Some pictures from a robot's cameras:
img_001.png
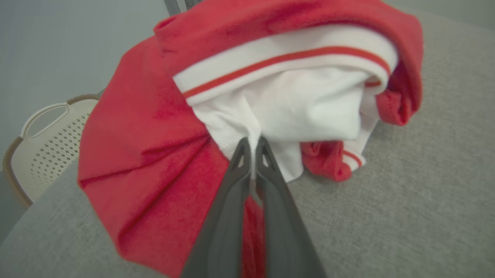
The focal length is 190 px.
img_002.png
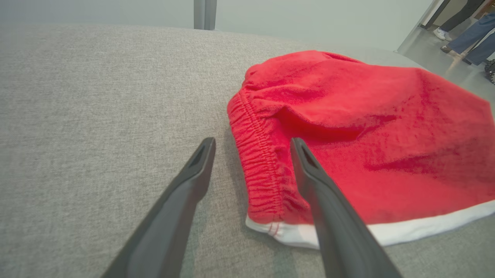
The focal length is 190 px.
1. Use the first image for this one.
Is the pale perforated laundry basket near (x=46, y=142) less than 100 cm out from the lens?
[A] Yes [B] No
A
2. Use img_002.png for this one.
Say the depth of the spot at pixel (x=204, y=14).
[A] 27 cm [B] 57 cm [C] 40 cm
B
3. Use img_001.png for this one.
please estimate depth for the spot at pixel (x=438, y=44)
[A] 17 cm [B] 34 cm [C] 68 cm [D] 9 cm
A
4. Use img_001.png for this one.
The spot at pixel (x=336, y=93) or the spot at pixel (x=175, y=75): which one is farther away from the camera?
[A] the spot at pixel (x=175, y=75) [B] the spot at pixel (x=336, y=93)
A
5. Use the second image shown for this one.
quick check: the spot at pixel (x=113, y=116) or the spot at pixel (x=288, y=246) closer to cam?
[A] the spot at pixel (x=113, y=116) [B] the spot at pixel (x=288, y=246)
B
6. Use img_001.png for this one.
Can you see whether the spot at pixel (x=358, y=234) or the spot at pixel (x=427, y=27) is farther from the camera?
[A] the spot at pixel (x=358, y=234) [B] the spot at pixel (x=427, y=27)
B
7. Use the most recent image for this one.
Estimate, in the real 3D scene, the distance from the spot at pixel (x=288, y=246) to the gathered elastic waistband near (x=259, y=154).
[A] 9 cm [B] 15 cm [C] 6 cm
C
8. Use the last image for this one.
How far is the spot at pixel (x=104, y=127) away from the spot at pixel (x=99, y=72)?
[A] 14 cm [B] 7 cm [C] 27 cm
B
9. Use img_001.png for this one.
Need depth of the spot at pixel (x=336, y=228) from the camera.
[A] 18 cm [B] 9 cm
B
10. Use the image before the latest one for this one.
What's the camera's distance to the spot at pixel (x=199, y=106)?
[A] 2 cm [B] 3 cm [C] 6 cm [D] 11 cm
D
